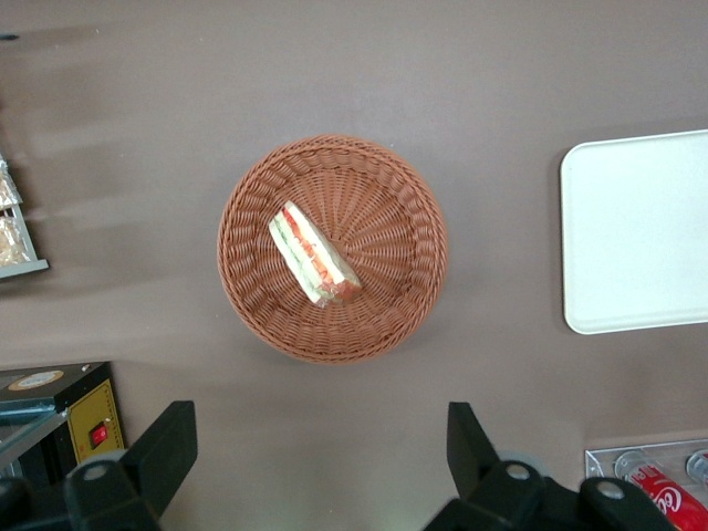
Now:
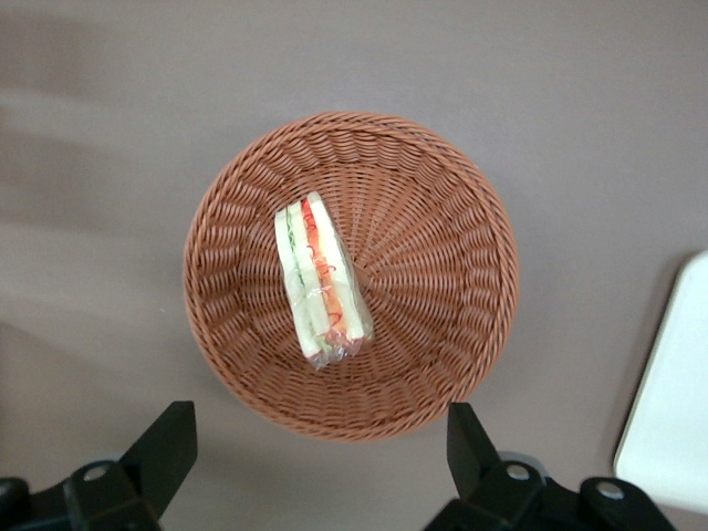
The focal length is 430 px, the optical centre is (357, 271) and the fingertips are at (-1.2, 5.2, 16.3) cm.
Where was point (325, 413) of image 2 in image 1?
[347, 345]
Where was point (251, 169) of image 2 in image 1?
[242, 201]
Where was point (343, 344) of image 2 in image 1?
[333, 288]
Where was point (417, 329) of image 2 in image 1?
[390, 269]
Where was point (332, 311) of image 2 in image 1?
[320, 270]
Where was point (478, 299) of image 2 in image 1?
[422, 234]
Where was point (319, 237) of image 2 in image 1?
[299, 229]
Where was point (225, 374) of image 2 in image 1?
[272, 340]
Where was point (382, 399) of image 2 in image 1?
[383, 324]
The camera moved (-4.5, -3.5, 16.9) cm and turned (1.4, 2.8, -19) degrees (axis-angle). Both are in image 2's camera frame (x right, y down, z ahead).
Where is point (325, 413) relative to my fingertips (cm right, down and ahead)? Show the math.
Match in image 1: (347, 345)
Lens distortion: small
Without the rotation = (347, 345) rotated by (-1.4, -2.8, 19) degrees = (301, 345)
Shift in y = 345 - 413 = -68 px
Pixels from centre = 345 - 271 = 74 px
Depth = (focal length * move down - pixels from centre * move ahead) / shift = (430 * (-3.5) - 74 * 16.9) / (-68) = (-1505 - 1250.6) / (-68) = -2755.6 / (-68) = 40.5 cm
Right of the camera = (x - centre x) * depth / focal length = (325 - 357) * 40.5 / 430 = -3.0 cm
Down from the camera = (y - centre y) * depth / focal length = (413 - 271) * 40.5 / 430 = 13.4 cm
Offset = (right, down, depth) - fingertips = (-3.0, 13.4, 40.5) - (-1.2, 5.2, 16.3) = (-1.8, 8.2, 24.2) cm
Between the fingers? no
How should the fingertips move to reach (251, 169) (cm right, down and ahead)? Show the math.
Match in image 1: (242, 201)
Lens distortion: small
Without the rotation = (242, 201) rotated by (-1.4, -2.8, 19) degrees = (248, 173)
Shift in y = 173 - 169 = 4 px, too small to triangulate
Depth by eye ~ 36.5 cm
Right of the camera = (x - centre x) * depth / focal length = (251 - 357) * 36.5 / 430 = -9.0 cm
Down from the camera = (y - centre y) * depth / focal length = (169 - 271) * 36.5 / 430 = -8.7 cm
Offset = (right, down, depth) - fingertips = (-9.0, -8.7, 36.5) - (-1.2, 5.2, 16.3) = (-7.8, -13.9, 20.2) cm
Between the fingers? no
